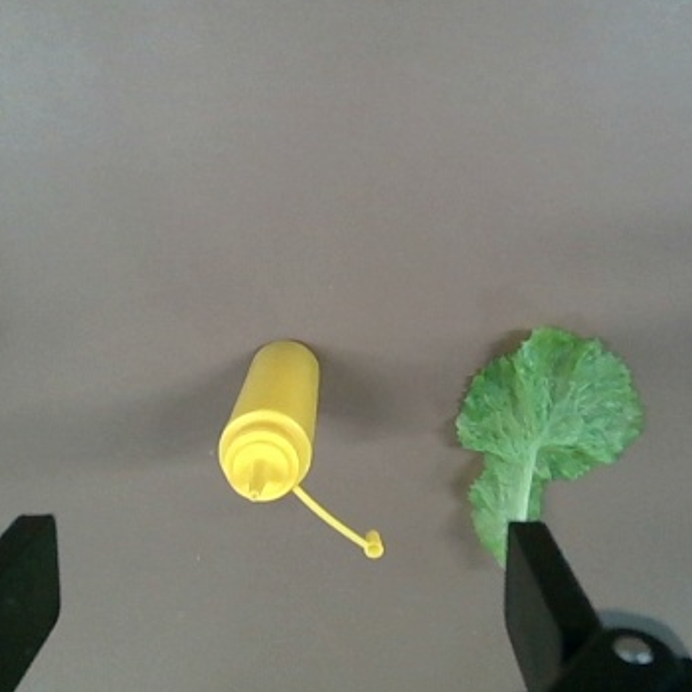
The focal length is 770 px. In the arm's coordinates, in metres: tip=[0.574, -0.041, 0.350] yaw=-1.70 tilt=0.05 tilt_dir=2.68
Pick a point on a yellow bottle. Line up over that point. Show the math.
Yellow bottle: pixel (265, 443)
Spot straight below the gripper: (325, 266)
Error right in the picture ≈ -0.027 m
Error up in the picture ≈ -0.064 m
Picture right, in the arm's axes = (cos(yaw), sin(yaw)) = (cos(-1.70), sin(-1.70)) = (-0.129, -0.992)
Picture up, in the arm's axes = (-sin(yaw), cos(yaw)) = (0.992, -0.129)
Move = error right · picture right + error up · picture up = -0.027 · (-0.129, -0.992) + (-0.064) · (0.992, -0.129) = (-0.060, 0.035) m
Target = tip + move = (0.574, -0.041) + (-0.060, 0.035) = (0.514, -0.006) m
Distance to move = √((-0.060)² + 0.035²) = 0.069 m
Already lined up (within 0.02 m)? 0.069 ≥ 0.02, so no
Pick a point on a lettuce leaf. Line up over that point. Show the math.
Lettuce leaf: pixel (552, 410)
Spot straight below the gripper: (325, 266)
Error right in the picture ≈ 0.150 m
Error up in the picture ≈ -0.097 m
Picture right, in the arm's axes = (cos(yaw), sin(yaw)) = (cos(-1.70), sin(-1.70)) = (-0.129, -0.992)
Picture up, in the arm's axes = (-sin(yaw), cos(yaw)) = (0.992, -0.129)
Move = error right · picture right + error up · picture up = 0.150 · (-0.129, -0.992) + (-0.097) · (0.992, -0.129) = (-0.116, -0.136) m
Target = tip + move = (0.574, -0.041) + (-0.116, -0.136) = (0.458, -0.177) m
Distance to move = √((-0.116)² + (-0.136)²) = 0.179 m
Already lined up (within 0.02 m)? 0.179 ≥ 0.02, so no
